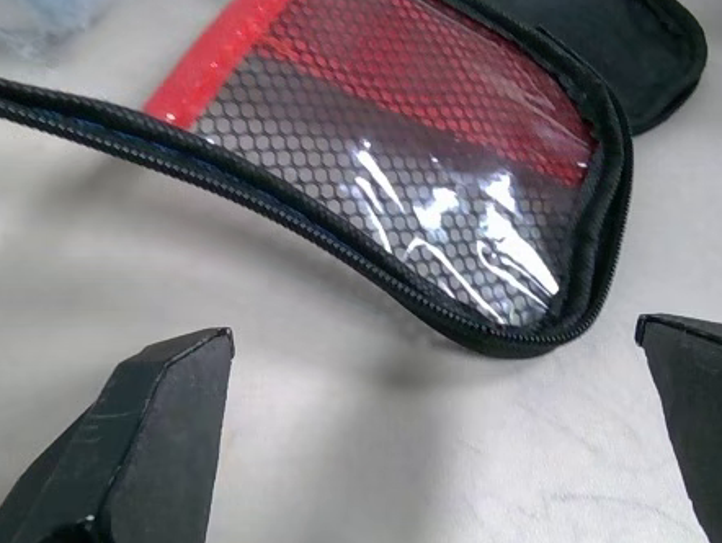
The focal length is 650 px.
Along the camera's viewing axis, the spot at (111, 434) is 6.8cm out.
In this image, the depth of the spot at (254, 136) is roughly 14.1cm.
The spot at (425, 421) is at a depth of 13.9cm.
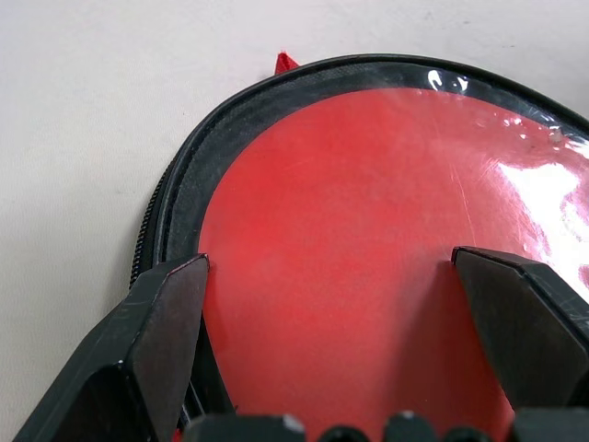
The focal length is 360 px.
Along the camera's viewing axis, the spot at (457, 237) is 11.7cm out.
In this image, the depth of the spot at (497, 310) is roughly 8.3cm.
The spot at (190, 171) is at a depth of 11.3cm.
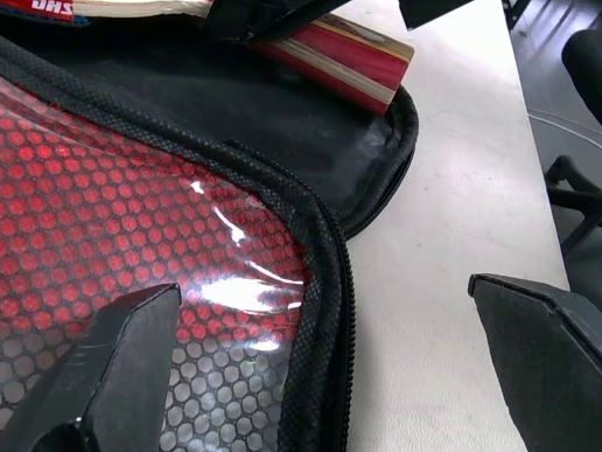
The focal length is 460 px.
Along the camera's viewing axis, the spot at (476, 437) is 12.3cm out.
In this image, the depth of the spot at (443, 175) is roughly 19.5cm.
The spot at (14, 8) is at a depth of 13.9cm.
